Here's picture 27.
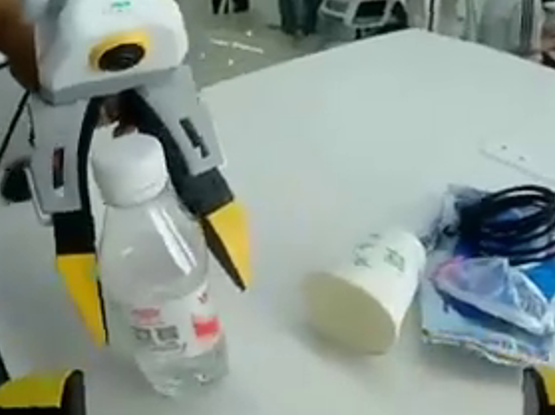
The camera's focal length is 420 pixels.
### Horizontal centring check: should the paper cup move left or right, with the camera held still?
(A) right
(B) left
B

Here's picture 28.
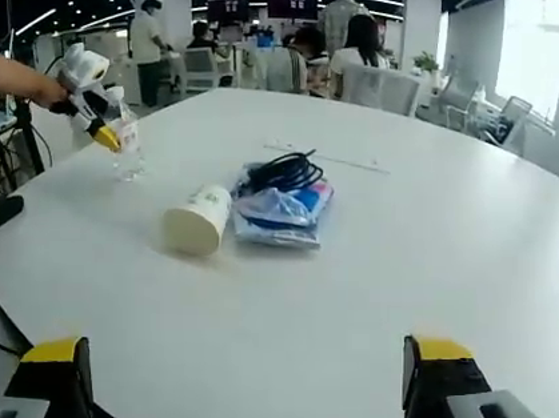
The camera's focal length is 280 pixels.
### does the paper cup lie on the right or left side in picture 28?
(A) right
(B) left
B

